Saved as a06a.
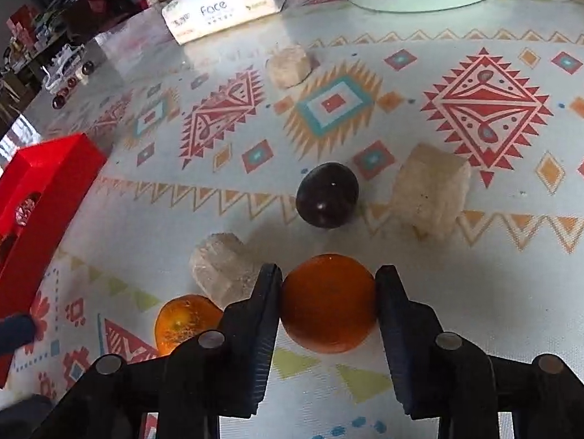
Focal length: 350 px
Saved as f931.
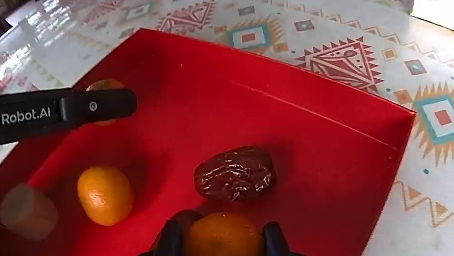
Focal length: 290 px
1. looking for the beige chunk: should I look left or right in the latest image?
Left.
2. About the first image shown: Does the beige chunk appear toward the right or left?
Right.
